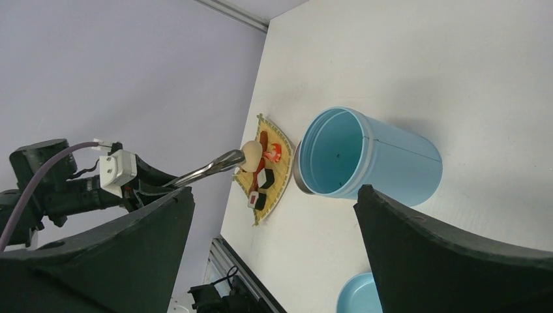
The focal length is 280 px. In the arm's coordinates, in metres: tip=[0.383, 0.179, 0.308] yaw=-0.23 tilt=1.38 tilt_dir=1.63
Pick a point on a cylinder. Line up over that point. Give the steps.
Cylinder: pixel (402, 165)
Spot straight below the gripper: (501, 226)
Error right in the picture ≈ -0.049 m
Error up in the picture ≈ 0.066 m
Picture right, in the arm's axes = (cos(yaw), sin(yaw)) = (cos(-0.23), sin(-0.23)) = (0.974, -0.228)
Picture up, in the arm's axes = (-sin(yaw), cos(yaw)) = (0.228, 0.974)
Move = error right × picture right + error up × picture up = -0.049 × (0.974, -0.228) + 0.066 × (0.228, 0.974) = (-0.033, 0.075) m
New position = tip + move = (0.383, 0.179) + (-0.033, 0.075) = (0.350, 0.254) m
Distance to move = √((-0.033)² + 0.075²) = 0.082 m
Lined up before the move (within 0.02 m)? 0.082 ≥ 0.02, so no
